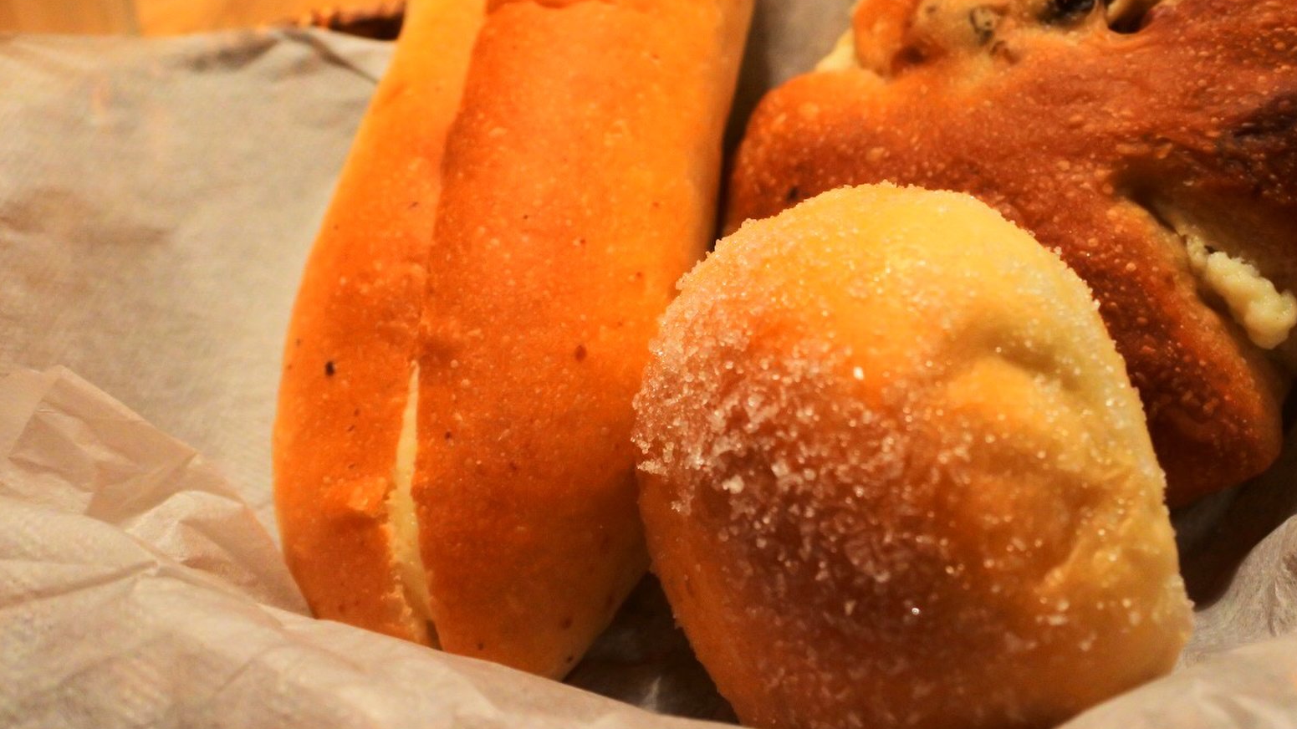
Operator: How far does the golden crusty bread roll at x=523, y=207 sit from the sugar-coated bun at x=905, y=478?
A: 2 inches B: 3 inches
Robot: B
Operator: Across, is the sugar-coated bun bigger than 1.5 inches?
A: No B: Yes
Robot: B
